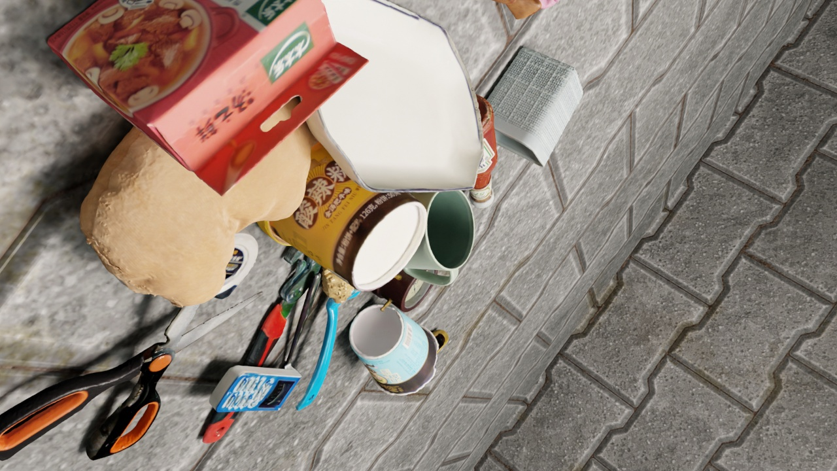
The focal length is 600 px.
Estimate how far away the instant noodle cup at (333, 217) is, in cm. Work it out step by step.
Edges: (306, 182), (417, 250)
True size ≈ 11.6 cm
Size in pixels = √((417 - 306)² + (250 - 182)²) = 130 px
Distance from the camera = focal length × true size / size in pixels = 600 × 11.6 / 130 = 53.5 cm
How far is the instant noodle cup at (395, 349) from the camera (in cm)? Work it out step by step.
Edges: (351, 321), (433, 376)
True size ≈ 13.6 cm
Size in pixels = √((433 - 351)² + (376 - 321)²) = 99 px
Distance from the camera = focal length × true size / size in pixels = 600 × 13.6 / 99 = 82.4 cm
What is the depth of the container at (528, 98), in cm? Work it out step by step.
Edges: (555, 58), (505, 148)
True size ≈ 12.9 cm
Size in pixels = √((555 - 505)² + (148 - 58)²) = 103 px
Distance from the camera = focal length × true size / size in pixels = 600 × 12.9 / 103 = 75.1 cm
